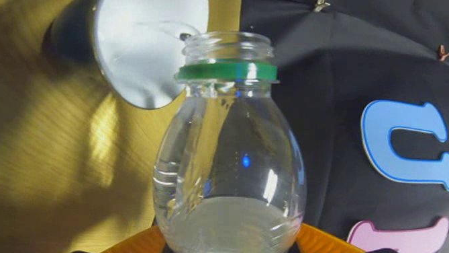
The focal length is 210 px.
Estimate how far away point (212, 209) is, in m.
0.079
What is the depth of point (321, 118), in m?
0.523
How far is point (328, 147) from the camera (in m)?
0.521
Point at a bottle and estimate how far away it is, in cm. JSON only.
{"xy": [230, 184], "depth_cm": 7.7}
